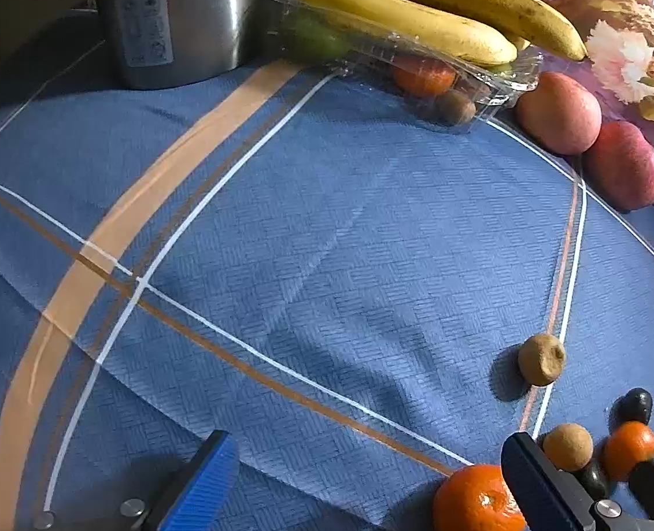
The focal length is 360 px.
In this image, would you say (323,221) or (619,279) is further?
(619,279)

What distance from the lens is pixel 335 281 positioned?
161 millimetres

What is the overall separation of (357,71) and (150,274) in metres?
0.189

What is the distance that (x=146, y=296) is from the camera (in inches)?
5.75

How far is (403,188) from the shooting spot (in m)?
0.191

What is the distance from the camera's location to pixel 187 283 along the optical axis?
0.496ft

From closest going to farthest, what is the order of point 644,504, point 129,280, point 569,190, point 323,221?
point 644,504
point 129,280
point 323,221
point 569,190

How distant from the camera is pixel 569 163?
238 millimetres

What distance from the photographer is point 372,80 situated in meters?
0.229

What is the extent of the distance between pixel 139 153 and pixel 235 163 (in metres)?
0.061

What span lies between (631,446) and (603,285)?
4.39 inches

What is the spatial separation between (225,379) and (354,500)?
0.073 m

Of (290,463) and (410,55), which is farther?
(410,55)

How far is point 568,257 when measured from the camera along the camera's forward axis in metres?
0.192

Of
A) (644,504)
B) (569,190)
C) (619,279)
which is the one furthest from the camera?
(569,190)

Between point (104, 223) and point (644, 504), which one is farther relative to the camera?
point (104, 223)

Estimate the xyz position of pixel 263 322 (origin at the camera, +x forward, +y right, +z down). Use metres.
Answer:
(0.148, -0.027, 0.024)

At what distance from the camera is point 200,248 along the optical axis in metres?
0.160

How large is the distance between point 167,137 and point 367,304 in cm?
15.3

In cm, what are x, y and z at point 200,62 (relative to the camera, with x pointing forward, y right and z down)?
(20.4, -8.8, -14.2)

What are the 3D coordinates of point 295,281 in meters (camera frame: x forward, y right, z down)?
(0.158, -0.014, 0.007)

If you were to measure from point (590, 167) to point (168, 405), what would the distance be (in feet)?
1.117

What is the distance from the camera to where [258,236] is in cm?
16.6
